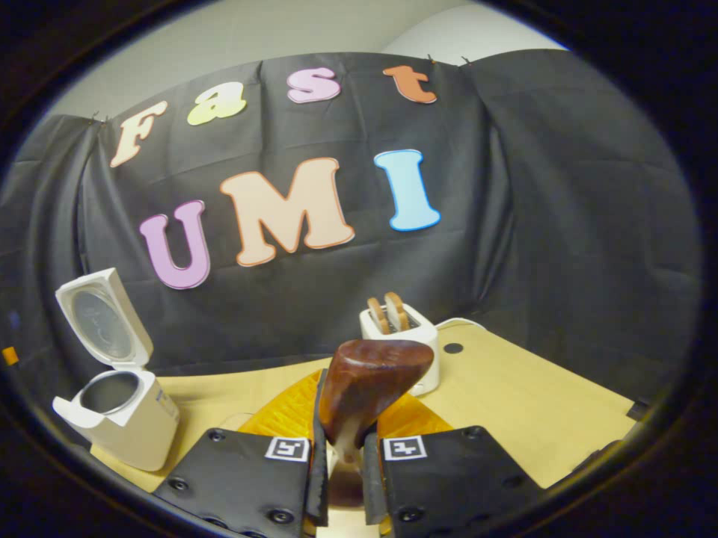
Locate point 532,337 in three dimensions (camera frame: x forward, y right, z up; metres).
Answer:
(0.735, 0.702, -0.301)

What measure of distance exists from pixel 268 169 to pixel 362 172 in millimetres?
293

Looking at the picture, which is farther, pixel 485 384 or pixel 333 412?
pixel 485 384

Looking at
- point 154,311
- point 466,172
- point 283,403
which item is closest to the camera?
point 283,403

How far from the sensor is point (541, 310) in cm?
70.6

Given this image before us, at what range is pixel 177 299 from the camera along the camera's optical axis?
0.607 m

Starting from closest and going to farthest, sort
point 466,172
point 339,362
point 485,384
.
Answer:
1. point 339,362
2. point 485,384
3. point 466,172

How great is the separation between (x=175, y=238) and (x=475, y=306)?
3.413 ft

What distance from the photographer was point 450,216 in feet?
2.415

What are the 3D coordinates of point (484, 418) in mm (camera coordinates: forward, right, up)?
(313, 238, -310)

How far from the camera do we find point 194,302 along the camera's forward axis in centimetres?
62.3

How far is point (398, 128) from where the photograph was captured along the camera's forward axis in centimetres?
70.0

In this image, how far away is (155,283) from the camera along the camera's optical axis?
1.871ft

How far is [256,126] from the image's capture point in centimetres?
60.4

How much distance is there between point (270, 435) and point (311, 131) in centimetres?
83.1

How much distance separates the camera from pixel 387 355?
0.227 feet

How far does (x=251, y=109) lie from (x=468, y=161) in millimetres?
797

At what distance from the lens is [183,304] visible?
61.3cm

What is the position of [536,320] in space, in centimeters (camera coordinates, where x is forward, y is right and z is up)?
(72.4, 69.8, -22.1)

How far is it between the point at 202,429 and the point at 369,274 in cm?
67.4

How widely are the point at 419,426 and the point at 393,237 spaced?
68.3 centimetres

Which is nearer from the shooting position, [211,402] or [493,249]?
[211,402]

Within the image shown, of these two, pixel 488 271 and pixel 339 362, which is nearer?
pixel 339 362
